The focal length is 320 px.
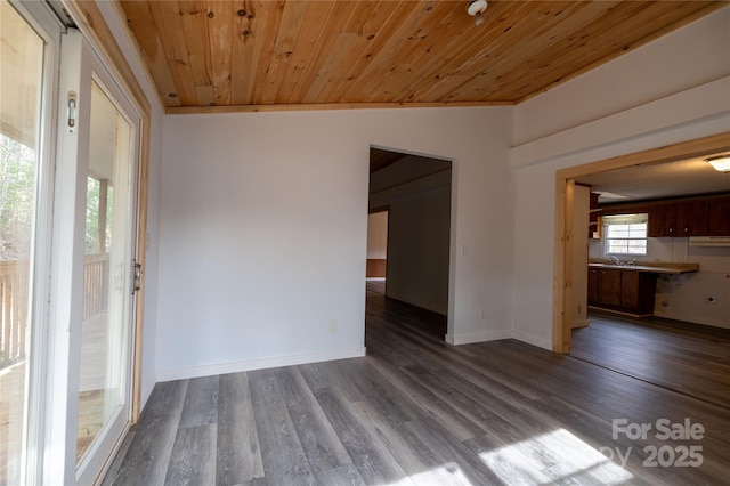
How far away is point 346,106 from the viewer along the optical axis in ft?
10.8

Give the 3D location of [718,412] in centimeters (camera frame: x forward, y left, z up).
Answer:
(236, -259, -124)

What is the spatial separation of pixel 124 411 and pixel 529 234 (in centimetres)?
424

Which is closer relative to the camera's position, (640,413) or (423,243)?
(640,413)

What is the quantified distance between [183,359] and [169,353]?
4.9 inches

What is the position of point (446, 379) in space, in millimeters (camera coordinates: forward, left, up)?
(2879, -731, -1221)

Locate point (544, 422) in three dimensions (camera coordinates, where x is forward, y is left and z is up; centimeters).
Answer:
(218, -122, -122)

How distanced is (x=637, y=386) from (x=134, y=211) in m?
4.17

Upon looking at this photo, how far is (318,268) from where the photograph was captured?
10.6 ft

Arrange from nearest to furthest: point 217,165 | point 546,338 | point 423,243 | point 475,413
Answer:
point 475,413
point 217,165
point 546,338
point 423,243

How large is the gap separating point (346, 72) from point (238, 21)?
3.28 feet

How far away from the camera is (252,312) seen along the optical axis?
118 inches

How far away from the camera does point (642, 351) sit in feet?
12.4

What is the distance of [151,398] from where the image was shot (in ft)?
7.91

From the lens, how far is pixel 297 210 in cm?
314

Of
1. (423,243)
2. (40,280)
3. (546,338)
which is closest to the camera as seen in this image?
(40,280)

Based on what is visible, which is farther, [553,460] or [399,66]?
[399,66]

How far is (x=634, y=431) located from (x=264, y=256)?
3.08 m

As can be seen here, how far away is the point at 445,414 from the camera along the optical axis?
228 cm

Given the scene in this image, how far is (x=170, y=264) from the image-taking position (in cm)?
274

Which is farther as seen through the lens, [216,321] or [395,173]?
[395,173]

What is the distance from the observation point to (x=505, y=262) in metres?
4.17

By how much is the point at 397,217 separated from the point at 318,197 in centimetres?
415
